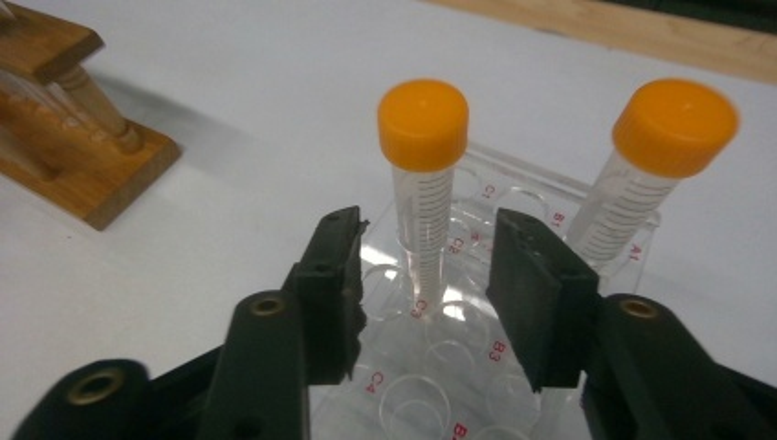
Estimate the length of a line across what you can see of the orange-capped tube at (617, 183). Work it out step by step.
True size ≈ 5.4 cm
Edges: (567, 235), (709, 90)
Size in the image = √((709 − 567)² + (235 − 90)²) = 203 px
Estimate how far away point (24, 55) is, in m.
0.178
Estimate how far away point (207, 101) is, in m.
0.285
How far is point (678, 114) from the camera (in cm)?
8.2
